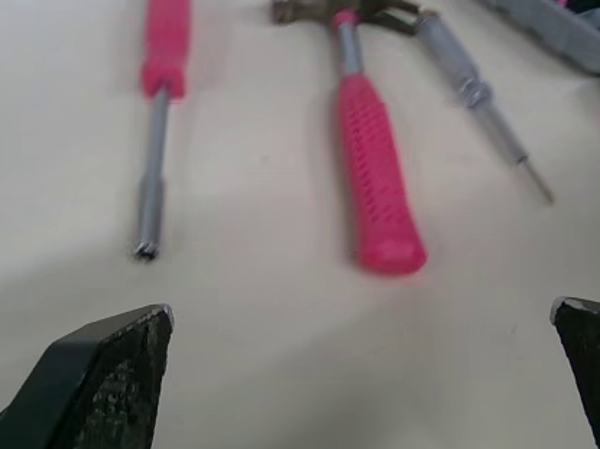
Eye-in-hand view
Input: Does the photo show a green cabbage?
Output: No
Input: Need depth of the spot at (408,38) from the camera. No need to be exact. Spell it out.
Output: Twenty-seven centimetres
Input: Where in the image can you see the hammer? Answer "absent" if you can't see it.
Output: (369,163)
